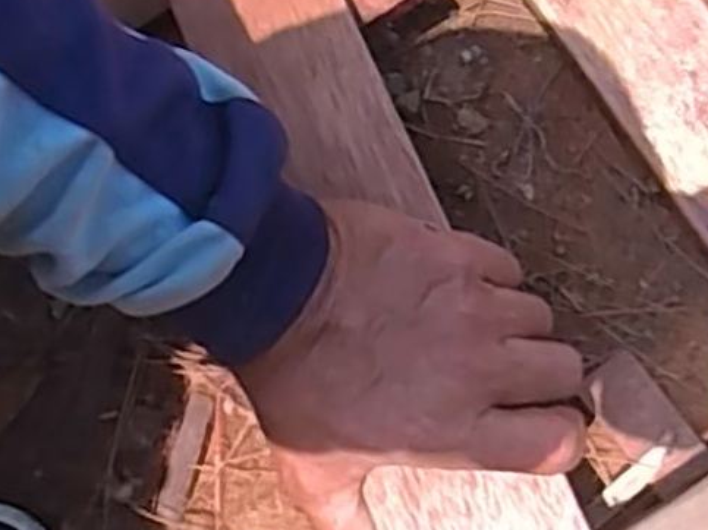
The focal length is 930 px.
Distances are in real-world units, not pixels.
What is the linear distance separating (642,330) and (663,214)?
0.173 ft

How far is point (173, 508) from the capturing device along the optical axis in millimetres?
411

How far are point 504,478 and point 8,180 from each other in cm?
18.8

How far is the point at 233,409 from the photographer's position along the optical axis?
41.6 cm

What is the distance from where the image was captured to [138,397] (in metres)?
0.424

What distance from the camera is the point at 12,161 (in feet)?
0.788

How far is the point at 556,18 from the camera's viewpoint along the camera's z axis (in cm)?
39.1

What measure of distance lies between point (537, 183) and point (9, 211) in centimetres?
24.0

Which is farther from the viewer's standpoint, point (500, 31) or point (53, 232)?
point (500, 31)

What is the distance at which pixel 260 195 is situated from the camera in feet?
0.933

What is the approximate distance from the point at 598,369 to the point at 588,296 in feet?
0.106

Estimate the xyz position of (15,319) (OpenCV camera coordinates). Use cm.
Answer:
(-14.7, 2.1, 44.2)

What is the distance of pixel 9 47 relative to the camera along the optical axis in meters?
0.233

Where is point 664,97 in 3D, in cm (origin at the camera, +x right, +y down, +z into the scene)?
(13.6, -7.3, 38.5)

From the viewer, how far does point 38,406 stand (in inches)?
17.17

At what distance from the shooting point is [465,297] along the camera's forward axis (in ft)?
1.036

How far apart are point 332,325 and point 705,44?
21.3cm

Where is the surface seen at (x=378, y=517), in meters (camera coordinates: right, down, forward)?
(0.010, 0.085, 0.333)

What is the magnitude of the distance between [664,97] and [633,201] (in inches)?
1.99
